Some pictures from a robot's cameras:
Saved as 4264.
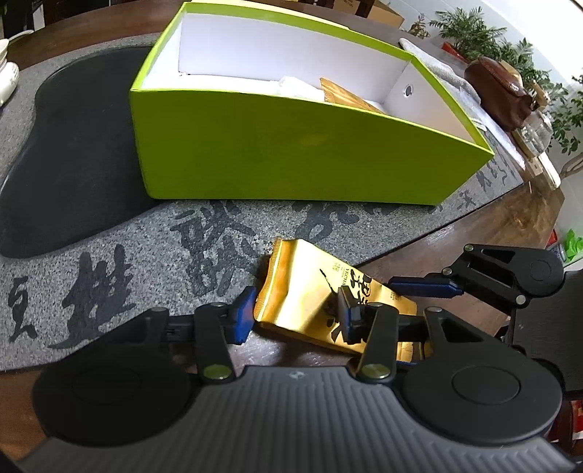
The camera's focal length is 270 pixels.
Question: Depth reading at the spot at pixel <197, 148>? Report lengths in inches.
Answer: 5.6 inches

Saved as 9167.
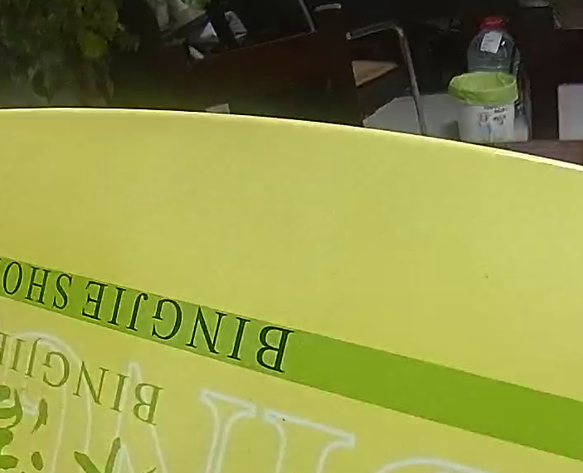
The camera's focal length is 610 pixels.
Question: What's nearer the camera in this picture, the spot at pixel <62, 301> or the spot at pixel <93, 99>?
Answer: the spot at pixel <62, 301>

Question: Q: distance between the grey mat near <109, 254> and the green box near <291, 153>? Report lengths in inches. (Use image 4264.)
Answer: 5.4 inches

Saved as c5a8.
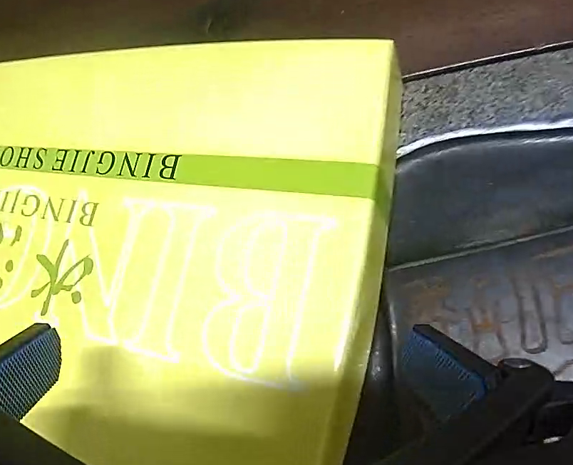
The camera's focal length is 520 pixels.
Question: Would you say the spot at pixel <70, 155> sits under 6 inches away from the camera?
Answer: no

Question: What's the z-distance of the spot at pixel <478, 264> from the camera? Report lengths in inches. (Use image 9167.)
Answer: 4.4 inches

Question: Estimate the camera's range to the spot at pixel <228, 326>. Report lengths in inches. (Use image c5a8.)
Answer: 6.5 inches

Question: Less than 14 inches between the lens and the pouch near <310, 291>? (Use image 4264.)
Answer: yes

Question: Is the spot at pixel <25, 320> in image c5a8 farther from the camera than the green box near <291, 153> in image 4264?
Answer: yes

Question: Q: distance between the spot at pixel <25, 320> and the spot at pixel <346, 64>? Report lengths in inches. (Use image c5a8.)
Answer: 6.2 inches

